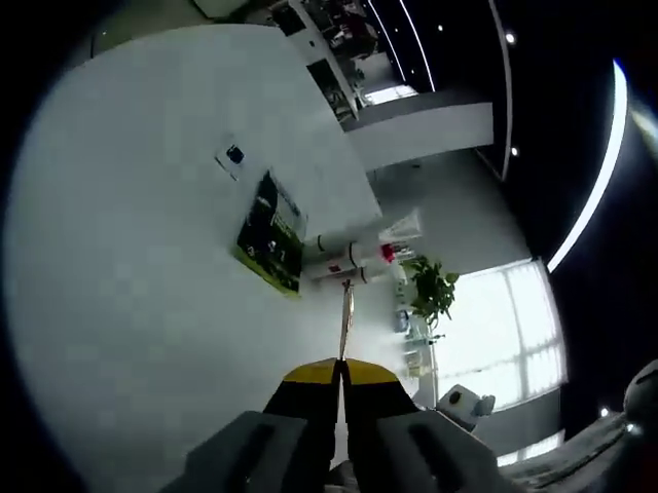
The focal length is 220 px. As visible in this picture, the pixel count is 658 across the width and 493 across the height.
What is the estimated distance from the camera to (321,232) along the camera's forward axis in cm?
42.0

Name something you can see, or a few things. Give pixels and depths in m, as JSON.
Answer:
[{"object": "bottles", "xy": [354, 257], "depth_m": 0.293}, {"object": "card", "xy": [270, 237], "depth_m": 0.263}]

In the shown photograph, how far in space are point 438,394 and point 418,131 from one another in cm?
303.6

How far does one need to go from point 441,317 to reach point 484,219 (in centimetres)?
147.0

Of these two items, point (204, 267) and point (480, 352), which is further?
point (480, 352)

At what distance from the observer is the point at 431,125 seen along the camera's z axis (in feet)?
6.887

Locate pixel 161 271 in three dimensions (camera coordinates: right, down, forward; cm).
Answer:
(-13.5, 0.9, 12.5)

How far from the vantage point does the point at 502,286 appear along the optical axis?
202.6 centimetres

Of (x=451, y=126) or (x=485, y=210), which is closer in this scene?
(x=451, y=126)

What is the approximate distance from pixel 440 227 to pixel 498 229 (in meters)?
0.835

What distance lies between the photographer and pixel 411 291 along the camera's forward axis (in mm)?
1095

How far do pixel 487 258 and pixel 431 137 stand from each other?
5.476 ft

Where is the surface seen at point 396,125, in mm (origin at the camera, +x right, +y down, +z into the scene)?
(689, -1600, 2175)

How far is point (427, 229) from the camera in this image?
2.714 metres

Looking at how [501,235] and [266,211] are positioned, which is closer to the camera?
[266,211]

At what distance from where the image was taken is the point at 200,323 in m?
0.149

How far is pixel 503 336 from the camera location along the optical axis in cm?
178.4

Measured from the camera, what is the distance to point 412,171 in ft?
10.580
